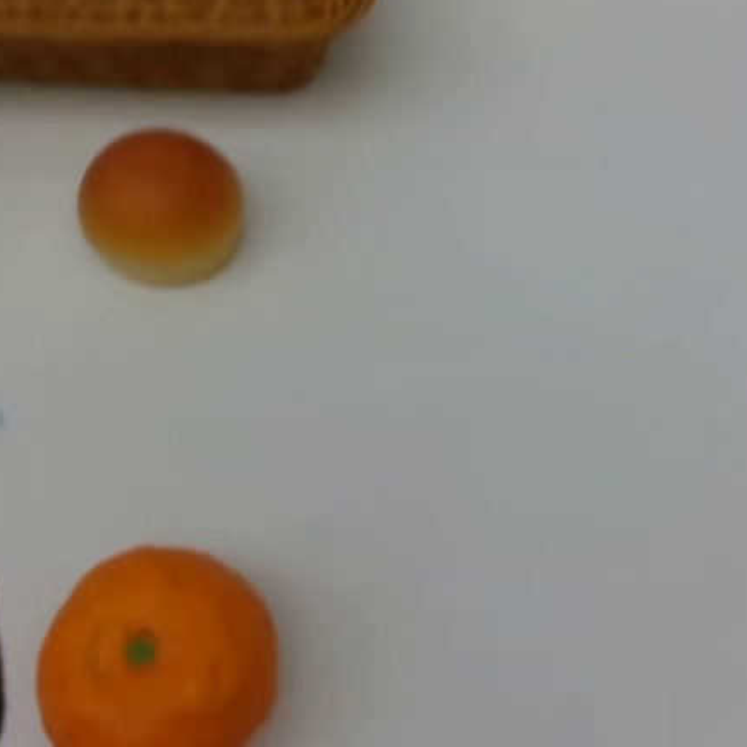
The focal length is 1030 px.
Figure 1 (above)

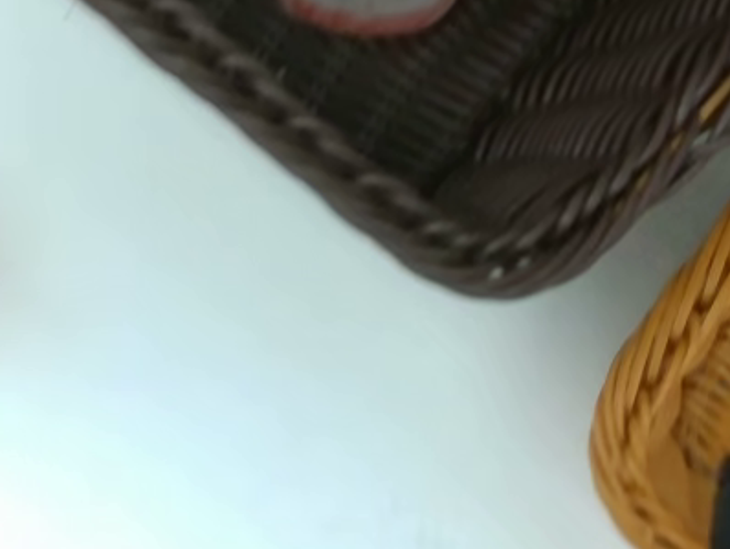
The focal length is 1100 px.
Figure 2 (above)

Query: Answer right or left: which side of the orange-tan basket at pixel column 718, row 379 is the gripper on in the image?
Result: left
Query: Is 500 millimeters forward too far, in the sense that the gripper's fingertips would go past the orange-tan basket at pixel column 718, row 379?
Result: Yes
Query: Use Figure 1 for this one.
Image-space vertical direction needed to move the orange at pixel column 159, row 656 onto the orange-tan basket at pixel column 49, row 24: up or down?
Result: up
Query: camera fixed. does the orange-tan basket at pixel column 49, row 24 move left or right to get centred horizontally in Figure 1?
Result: right
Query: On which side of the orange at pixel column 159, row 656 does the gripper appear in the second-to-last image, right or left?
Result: right
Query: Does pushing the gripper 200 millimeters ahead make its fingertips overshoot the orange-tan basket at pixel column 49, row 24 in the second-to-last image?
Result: No
